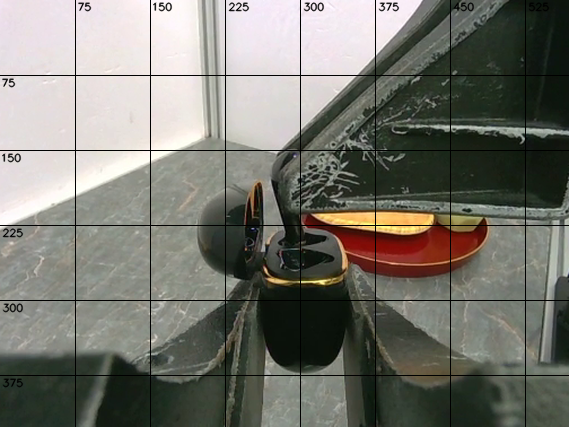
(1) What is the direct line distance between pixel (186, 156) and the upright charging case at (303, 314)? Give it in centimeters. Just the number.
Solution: 82.5
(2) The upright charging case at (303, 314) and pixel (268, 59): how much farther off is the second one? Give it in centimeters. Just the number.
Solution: 78.9
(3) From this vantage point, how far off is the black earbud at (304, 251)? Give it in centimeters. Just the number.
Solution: 12.1
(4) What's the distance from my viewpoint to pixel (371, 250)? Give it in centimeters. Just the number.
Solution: 61.8
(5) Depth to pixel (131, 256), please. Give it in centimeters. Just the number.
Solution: 59.9
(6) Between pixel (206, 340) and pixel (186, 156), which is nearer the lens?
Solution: pixel (206, 340)
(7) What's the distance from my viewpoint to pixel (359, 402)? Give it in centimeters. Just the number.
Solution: 9.9
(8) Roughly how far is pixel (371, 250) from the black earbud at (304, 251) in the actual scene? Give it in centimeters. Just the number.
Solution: 51.3
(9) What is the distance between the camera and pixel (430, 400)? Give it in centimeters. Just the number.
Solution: 4.3
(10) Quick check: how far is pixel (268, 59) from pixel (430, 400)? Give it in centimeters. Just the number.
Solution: 91.9
